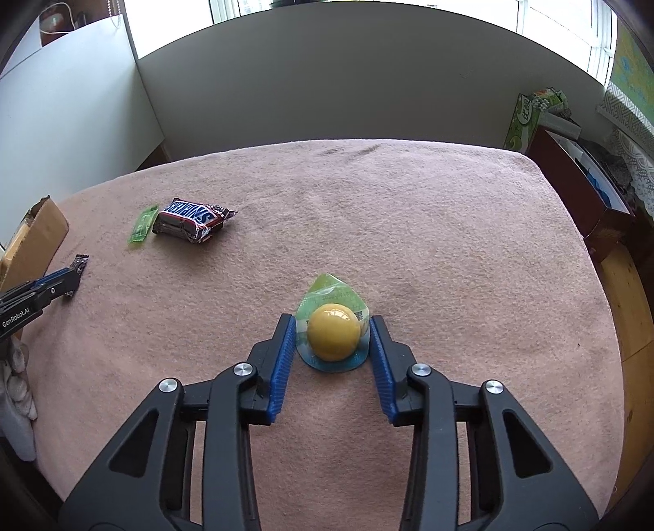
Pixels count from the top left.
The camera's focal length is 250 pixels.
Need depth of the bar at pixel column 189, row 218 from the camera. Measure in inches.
The camera is 6.2in from the bar at pixel column 189, row 218.

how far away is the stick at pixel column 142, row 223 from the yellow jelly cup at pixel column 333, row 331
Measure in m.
~0.202m

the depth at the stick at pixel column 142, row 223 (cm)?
18.6cm, roughly.

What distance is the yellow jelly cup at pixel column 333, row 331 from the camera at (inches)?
It's about 4.3in away.

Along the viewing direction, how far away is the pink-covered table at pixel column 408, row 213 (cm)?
Close to 17.0cm.

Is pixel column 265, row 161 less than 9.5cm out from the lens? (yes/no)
No.

